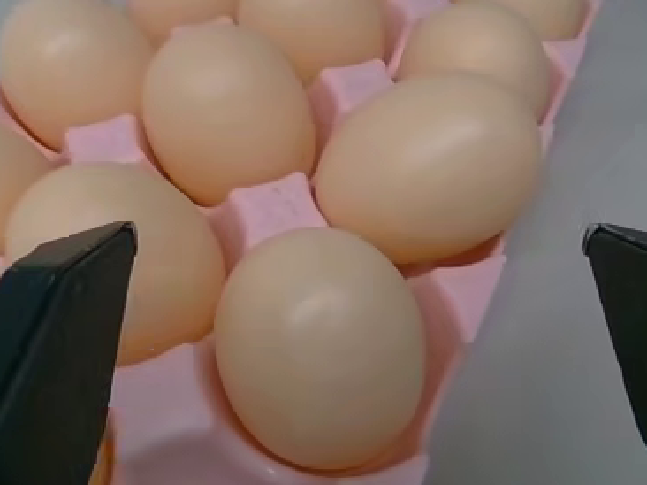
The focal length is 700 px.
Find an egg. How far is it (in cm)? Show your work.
Position in the image: (320, 347)
Edge pixels: (291, 230), (351, 469)
Size in pixels = sqrt((351 - 291)^2 + (469 - 230)^2) = 246 px
Real size: about 4.3 cm
Distance from the camera = focal length * real size / size in pixels = 700 * 4.3 / 246 = 12.2 cm
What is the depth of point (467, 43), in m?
0.16
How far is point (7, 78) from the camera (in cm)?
16.8
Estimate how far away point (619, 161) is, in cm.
20.4
